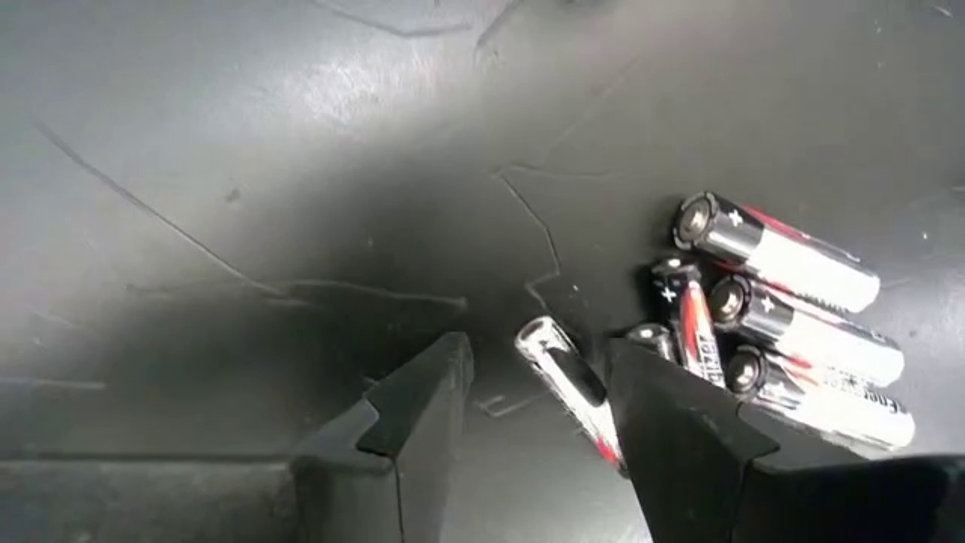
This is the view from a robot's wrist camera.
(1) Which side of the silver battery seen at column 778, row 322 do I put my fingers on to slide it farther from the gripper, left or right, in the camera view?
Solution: left
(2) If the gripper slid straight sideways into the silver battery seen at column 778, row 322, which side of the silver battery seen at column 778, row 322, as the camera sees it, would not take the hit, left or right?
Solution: right
